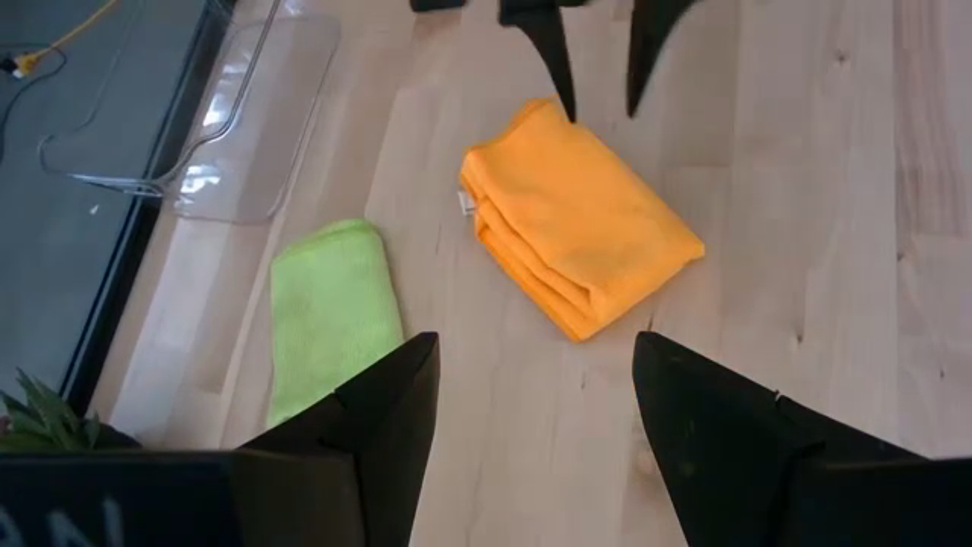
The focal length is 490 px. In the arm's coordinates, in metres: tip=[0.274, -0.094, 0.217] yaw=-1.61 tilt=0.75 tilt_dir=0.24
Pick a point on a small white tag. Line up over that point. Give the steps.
Small white tag: pixel (467, 204)
Going straight down, the gripper lands at: (597, 431)
Error right in the image: about -0.087 m
Error up in the image: about 0.173 m
Image right, in the arm's axes = (cos(yaw), sin(yaw)) = (cos(-1.61), sin(-1.61)) = (-0.039, -0.999)
Image up, in the arm's axes = (-sin(yaw), cos(yaw)) = (0.999, -0.039)
Move = error right * image right + error up * image up = -0.087 * (-0.039, -0.999) + 0.173 * (0.999, -0.039) = (0.176, 0.080) m
Target = tip + move = (0.274, -0.094) + (0.176, 0.080) = (0.450, -0.014) m
Distance to move = sqrt(0.176^2 + 0.080^2) = 0.193 m
Lined up already (within 0.02 m)? 0.193 >= 0.02, so no
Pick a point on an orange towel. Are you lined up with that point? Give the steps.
Orange towel: pixel (582, 234)
Going straight down, the gripper lands at: (597, 431)
Error right in the image: about 0.001 m
Error up in the image: about 0.124 m
Image right, in the arm's axes = (cos(yaw), sin(yaw)) = (cos(-1.61), sin(-1.61)) = (-0.039, -0.999)
Image up, in the arm's axes = (-sin(yaw), cos(yaw)) = (0.999, -0.039)
Move = error right * image right + error up * image up = 0.001 * (-0.039, -0.999) + 0.124 * (0.999, -0.039) = (0.124, -0.006) m
Target = tip + move = (0.274, -0.094) + (0.124, -0.006) = (0.398, -0.100) m
Distance to move = sqrt(0.124^2 + (-0.006)^2) = 0.124 m
Lined up (within 0.02 m)? 0.124 >= 0.02, so no
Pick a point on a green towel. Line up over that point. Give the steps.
Green towel: pixel (336, 306)
Going straight down, the gripper lands at: (597, 431)
Error right in the image: about -0.190 m
Error up in the image: about 0.096 m
Image right, in the arm's axes = (cos(yaw), sin(yaw)) = (cos(-1.61), sin(-1.61)) = (-0.039, -0.999)
Image up, in the arm's axes = (-sin(yaw), cos(yaw)) = (0.999, -0.039)
Move = error right * image right + error up * image up = -0.190 * (-0.039, -0.999) + 0.096 * (0.999, -0.039) = (0.103, 0.186) m
Target = tip + move = (0.274, -0.094) + (0.103, 0.186) = (0.377, 0.092) m
Distance to move = sqrt(0.103^2 + 0.186^2) = 0.213 m
Lined up already (within 0.02 m)? 0.213 >= 0.02, so no
